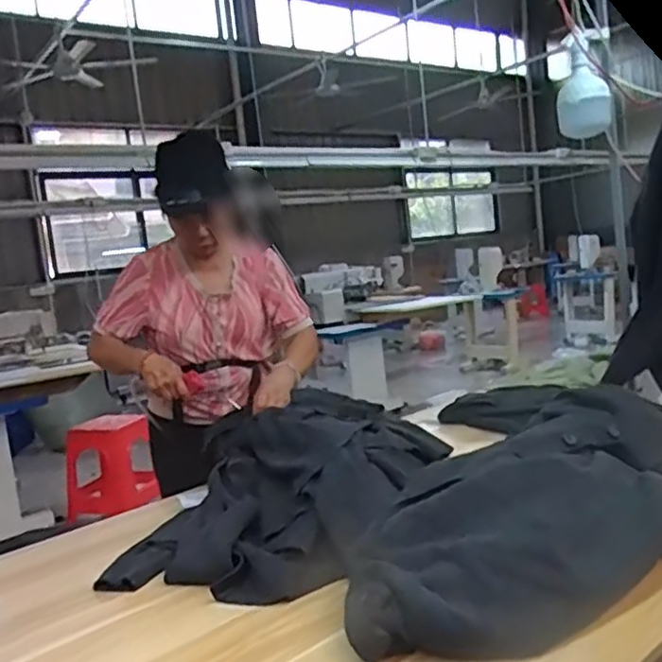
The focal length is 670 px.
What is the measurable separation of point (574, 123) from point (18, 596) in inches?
57.79

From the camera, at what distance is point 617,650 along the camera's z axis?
74.2cm

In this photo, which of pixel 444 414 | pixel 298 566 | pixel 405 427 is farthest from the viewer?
pixel 444 414

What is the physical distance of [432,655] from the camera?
765 millimetres

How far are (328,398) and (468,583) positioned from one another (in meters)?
0.62

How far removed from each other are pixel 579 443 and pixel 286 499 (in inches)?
19.49

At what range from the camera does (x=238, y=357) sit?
5.279ft

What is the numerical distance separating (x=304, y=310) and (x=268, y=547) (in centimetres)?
74.0

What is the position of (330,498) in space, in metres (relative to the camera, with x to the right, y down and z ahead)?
(-0.001, 0.262, 1.040)

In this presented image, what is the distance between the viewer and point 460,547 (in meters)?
0.87

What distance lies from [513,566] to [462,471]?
0.18 metres

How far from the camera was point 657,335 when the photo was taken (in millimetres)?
1439

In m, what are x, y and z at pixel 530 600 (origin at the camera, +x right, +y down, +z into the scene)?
(0.244, 0.330, 0.817)

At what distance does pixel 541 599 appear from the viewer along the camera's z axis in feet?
2.69

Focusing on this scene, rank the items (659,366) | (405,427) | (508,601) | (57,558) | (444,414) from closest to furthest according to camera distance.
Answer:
(508,601) < (57,558) < (405,427) < (659,366) < (444,414)

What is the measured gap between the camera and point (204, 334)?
157.3 centimetres

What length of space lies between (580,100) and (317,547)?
3.767 ft

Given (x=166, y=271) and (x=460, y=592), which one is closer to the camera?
(x=460, y=592)

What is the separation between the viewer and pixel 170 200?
4.482ft

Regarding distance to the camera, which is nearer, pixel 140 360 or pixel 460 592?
pixel 460 592

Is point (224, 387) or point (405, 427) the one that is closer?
point (405, 427)

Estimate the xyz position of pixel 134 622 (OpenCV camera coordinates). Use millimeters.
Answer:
(-272, 405, 924)

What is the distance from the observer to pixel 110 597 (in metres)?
1.00
